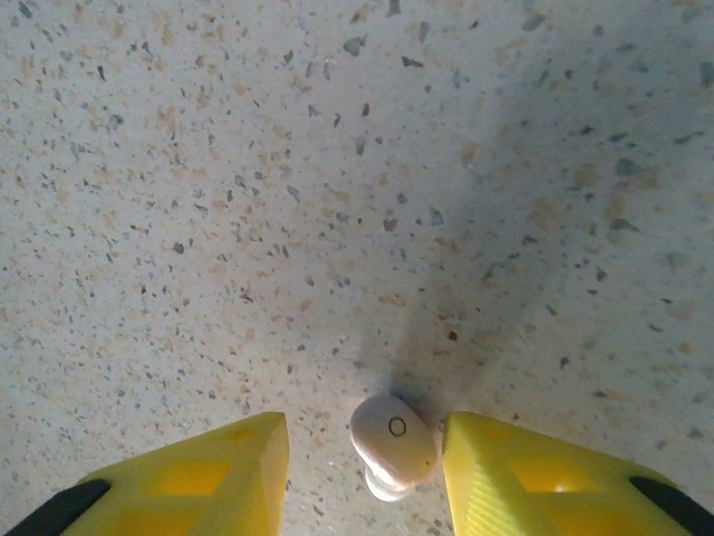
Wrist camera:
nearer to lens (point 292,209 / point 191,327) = Point 292,209
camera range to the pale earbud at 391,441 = 95 mm
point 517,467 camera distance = 69 mm
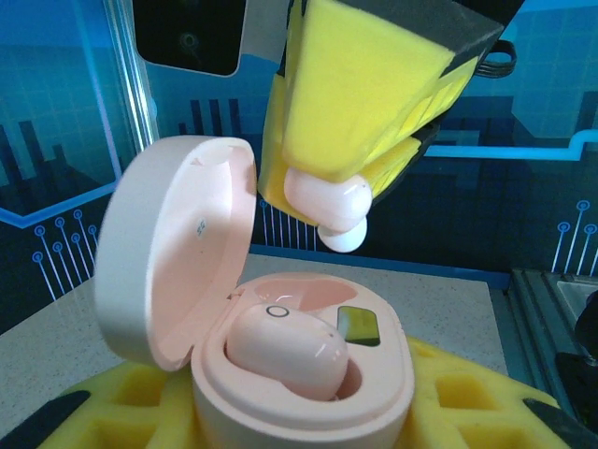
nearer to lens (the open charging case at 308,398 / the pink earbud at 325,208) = The open charging case
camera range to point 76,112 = 632 mm
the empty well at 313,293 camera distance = 89 mm
